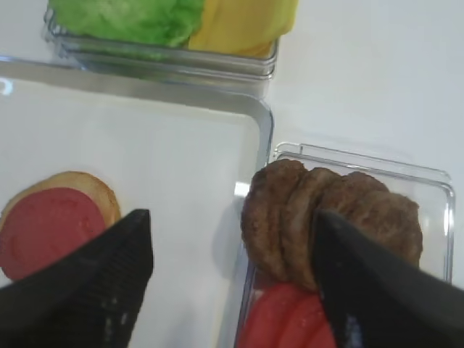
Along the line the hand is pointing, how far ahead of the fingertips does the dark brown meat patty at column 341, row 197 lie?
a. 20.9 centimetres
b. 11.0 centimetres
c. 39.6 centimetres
b

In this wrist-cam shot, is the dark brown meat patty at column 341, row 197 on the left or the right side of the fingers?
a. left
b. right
b

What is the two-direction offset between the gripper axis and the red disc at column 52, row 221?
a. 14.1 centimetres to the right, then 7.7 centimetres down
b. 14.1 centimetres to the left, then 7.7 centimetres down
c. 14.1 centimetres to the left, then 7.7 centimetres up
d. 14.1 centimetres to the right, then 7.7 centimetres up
b

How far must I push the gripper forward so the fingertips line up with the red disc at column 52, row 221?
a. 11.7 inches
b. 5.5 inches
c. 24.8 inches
b

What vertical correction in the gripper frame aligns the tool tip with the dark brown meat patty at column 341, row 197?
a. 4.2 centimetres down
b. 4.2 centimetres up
a

